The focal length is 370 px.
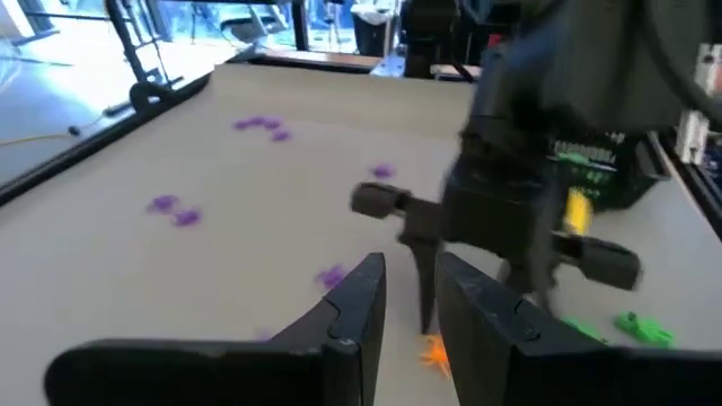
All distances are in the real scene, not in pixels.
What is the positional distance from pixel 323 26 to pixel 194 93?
274.2 cm

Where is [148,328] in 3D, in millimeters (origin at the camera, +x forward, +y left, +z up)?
(284, 169, -96)

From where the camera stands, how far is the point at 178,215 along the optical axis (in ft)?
1.271

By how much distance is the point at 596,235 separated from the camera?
0.355m

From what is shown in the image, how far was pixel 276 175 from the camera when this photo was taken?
443 mm

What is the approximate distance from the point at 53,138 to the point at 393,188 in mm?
2921

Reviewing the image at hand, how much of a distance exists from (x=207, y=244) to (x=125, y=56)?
9.710ft

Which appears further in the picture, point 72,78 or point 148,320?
point 72,78

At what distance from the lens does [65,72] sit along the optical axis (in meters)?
3.240

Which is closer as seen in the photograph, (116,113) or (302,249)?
(302,249)

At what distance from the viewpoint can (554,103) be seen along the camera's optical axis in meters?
0.160

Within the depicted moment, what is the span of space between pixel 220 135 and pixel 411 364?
41.4cm

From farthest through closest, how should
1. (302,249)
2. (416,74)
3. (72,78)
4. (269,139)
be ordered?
(72,78) > (416,74) > (269,139) > (302,249)

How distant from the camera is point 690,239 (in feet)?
1.138

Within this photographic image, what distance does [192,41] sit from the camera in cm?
328.6

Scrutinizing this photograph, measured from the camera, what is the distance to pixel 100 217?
387 mm

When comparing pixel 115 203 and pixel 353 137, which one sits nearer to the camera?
pixel 115 203

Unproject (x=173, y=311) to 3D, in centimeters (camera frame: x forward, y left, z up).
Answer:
(29.5, 15.6, -8.5)

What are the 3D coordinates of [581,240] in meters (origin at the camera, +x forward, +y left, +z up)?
(0.222, -0.133, -0.021)

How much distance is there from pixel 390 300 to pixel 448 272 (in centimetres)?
21.9

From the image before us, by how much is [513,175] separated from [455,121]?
362 millimetres

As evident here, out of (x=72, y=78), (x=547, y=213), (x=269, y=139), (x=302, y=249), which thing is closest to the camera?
(x=547, y=213)

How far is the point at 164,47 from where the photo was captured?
11.132ft
